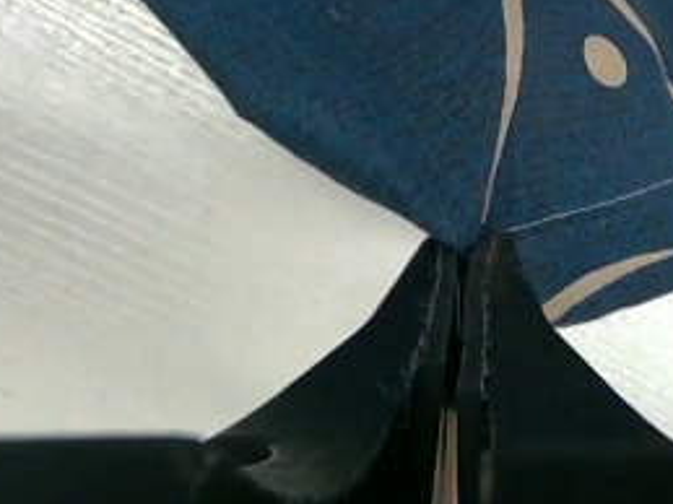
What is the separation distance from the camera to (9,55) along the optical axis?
28.8 centimetres

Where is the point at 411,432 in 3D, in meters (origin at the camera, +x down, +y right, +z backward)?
(0.014, 0.006, -0.081)

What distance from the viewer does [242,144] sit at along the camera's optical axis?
0.290 m

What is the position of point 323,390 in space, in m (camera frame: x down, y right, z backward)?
(0.012, -0.001, -0.093)

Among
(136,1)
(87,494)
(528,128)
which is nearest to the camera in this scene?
(87,494)

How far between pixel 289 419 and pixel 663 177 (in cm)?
21.0

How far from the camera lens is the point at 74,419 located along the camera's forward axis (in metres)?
0.297

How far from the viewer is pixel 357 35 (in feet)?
0.877

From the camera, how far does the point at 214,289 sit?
29.4 centimetres

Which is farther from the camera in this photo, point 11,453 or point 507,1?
point 507,1

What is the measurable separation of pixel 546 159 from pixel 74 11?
134 millimetres

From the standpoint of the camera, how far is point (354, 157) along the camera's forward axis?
27.1cm

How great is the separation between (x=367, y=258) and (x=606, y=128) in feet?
0.250

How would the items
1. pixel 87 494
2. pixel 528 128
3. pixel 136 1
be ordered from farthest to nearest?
pixel 136 1 > pixel 528 128 > pixel 87 494

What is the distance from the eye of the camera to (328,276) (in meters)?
0.295

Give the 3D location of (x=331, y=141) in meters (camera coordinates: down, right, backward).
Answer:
(-0.029, -0.001, -0.271)

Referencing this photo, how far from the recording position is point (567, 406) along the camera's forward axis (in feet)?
0.279

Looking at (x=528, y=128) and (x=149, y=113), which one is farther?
(x=149, y=113)

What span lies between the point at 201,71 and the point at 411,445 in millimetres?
224

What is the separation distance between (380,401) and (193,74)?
0.213m

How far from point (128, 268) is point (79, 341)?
23 mm

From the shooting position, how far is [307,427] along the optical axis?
0.084 m

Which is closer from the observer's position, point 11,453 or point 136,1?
point 11,453
